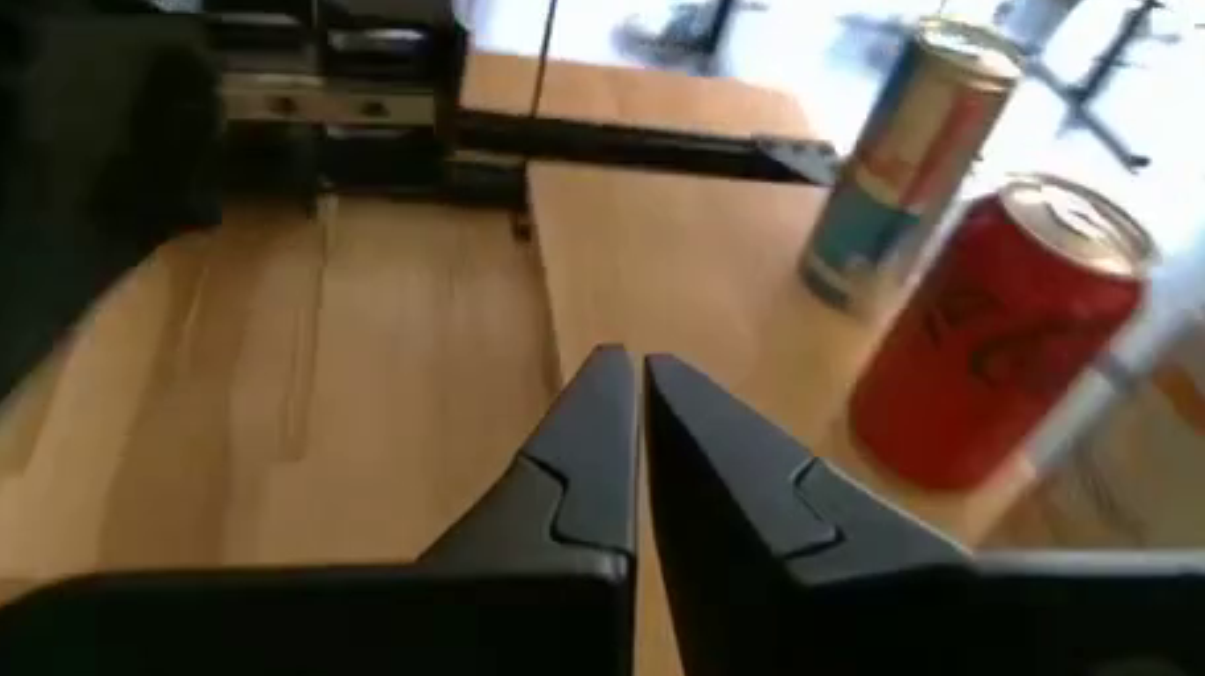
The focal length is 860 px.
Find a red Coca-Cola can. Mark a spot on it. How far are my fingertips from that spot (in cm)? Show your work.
Where the fingertips would meet: at (659, 385), depth ≈ 10.9 cm
Red Coca-Cola can: at (1031, 289), depth ≈ 28.0 cm
Ahead = object depth - fingertip depth = 28.0 - 10.9 = 17.1 cm
Right of the fingertips ≈ 13.9 cm
Down from the fingertips ≈ -0.2 cm
Straight-line distance = √(ahead² + right² + down²) = √(17.1² + 13.9² + (-0.2)²) = 22.0 cm
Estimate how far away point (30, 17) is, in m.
0.168
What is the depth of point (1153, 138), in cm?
293.4
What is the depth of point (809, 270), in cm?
42.5
